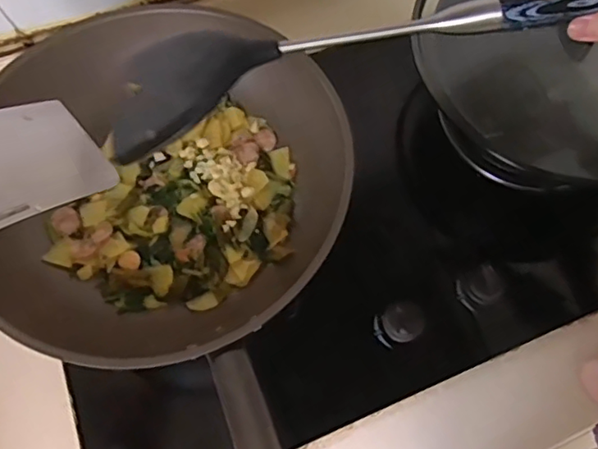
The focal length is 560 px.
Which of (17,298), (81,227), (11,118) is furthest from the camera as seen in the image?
(81,227)

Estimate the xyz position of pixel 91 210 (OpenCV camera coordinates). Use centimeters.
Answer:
(-19.6, -1.4, 56.7)

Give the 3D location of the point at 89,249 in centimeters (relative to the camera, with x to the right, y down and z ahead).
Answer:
(-19.1, 2.3, 55.1)

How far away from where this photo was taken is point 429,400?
1.808 ft

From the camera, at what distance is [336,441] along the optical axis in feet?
1.779

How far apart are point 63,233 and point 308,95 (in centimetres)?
26.2

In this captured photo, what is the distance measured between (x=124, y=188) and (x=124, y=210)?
2.5 cm

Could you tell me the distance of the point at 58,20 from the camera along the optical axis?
66.2 centimetres

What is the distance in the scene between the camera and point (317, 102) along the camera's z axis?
1.703 feet

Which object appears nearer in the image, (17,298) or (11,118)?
(11,118)

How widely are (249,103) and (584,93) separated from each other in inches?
15.17

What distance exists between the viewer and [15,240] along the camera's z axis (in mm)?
520

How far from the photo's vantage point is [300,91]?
53.4cm

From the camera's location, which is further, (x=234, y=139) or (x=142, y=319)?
(x=234, y=139)

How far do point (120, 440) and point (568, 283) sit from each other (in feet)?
2.197

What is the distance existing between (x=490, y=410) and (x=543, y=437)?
5.6 cm

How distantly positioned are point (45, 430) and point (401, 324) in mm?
349

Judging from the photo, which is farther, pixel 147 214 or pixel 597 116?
pixel 597 116

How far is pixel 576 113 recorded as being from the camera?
618mm

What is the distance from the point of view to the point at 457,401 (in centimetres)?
54.9

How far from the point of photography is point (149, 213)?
55.7 cm

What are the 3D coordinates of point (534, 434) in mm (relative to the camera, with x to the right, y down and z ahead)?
(233, 208, 533)

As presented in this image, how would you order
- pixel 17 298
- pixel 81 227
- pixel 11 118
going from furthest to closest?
pixel 81 227, pixel 17 298, pixel 11 118
